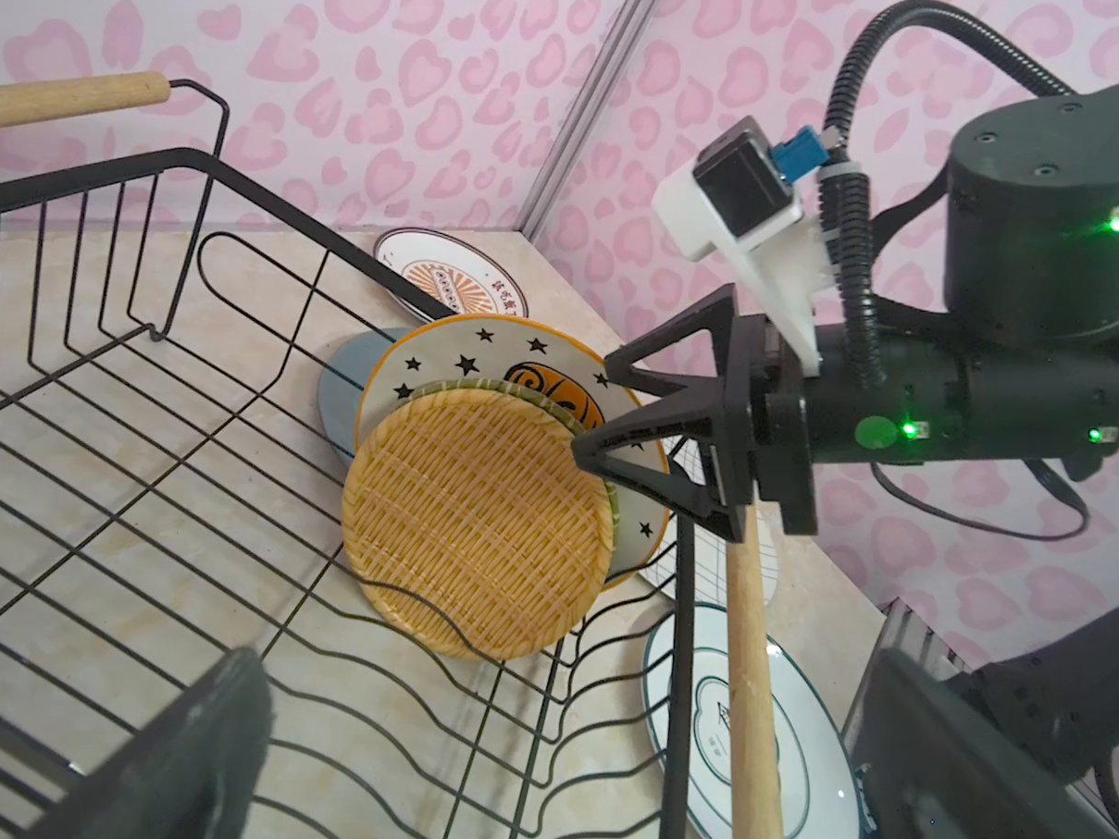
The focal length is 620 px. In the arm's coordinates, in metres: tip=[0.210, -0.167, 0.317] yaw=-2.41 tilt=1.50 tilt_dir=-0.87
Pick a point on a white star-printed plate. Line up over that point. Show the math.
White star-printed plate: pixel (493, 346)
Where the gripper would land: below the picture
Error right in the picture ≈ 0.023 m
Error up in the picture ≈ 0.278 m
Picture right, in the arm's axes = (cos(yaw), sin(yaw)) = (cos(-2.41), sin(-2.41)) = (-0.744, -0.668)
Picture up, in the arm's axes = (-sin(yaw), cos(yaw)) = (0.668, -0.744)
Move = error right * picture right + error up * picture up = 0.023 * (-0.744, -0.668) + 0.278 * (0.668, -0.744) = (0.169, -0.222) m
Goal = tip + move = (0.210, -0.167) + (0.169, -0.222) = (0.379, -0.389) m
Distance to move = sqrt(0.169^2 + (-0.222)^2) = 0.279 m
Already lined up (within 0.02 m)? 0.279 >= 0.02, so no
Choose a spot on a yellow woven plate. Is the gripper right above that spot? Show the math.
Yellow woven plate: pixel (475, 512)
Where the gripper would land: below the picture
Error right in the picture ≈ 0.057 m
Error up in the picture ≈ 0.243 m
Picture right, in the arm's axes = (cos(yaw), sin(yaw)) = (cos(-2.41), sin(-2.41)) = (-0.744, -0.668)
Picture up, in the arm's axes = (-sin(yaw), cos(yaw)) = (0.668, -0.744)
Move = error right * picture right + error up * picture up = 0.057 * (-0.744, -0.668) + 0.243 * (0.668, -0.744) = (0.120, -0.219) m
Goal = tip + move = (0.210, -0.167) + (0.120, -0.219) = (0.330, -0.386) m
Distance to move = sqrt(0.120^2 + (-0.219)^2) = 0.250 m
Lined up (within 0.02 m)? 0.250 >= 0.02, so no
